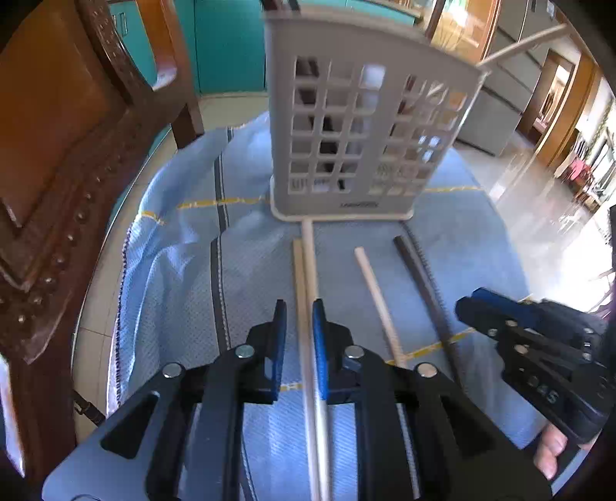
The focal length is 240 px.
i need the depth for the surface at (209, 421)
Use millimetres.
46 mm
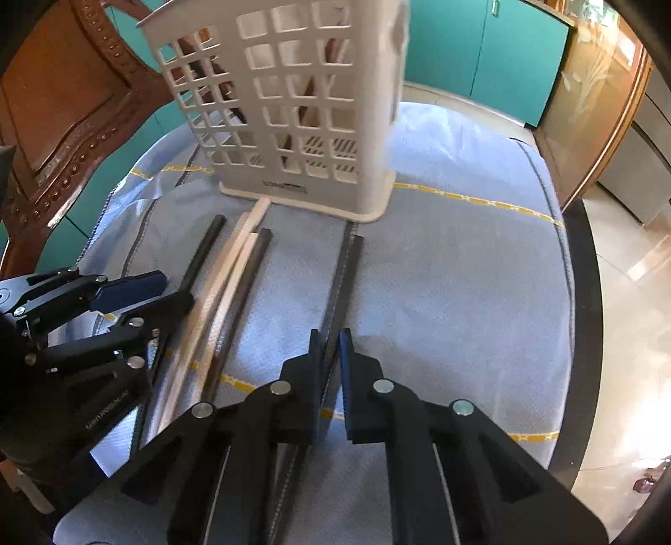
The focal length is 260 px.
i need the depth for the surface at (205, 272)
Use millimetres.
153 mm
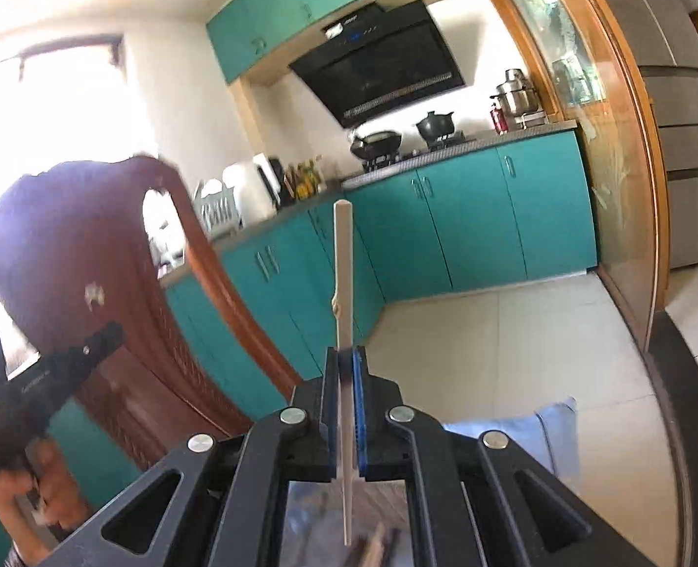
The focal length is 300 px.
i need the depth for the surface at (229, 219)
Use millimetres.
1037 mm
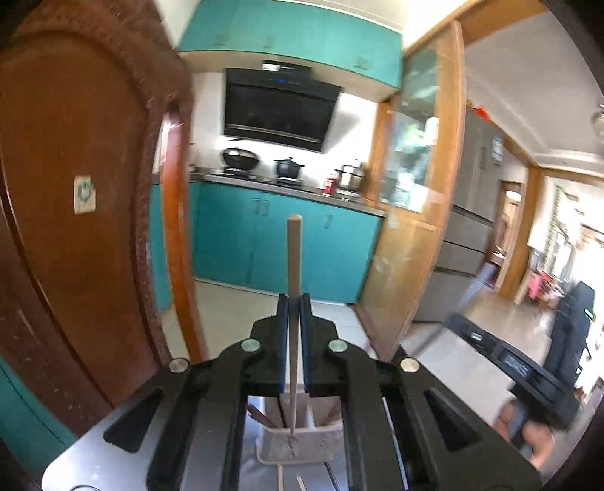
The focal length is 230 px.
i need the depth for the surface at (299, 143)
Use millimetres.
1842 mm
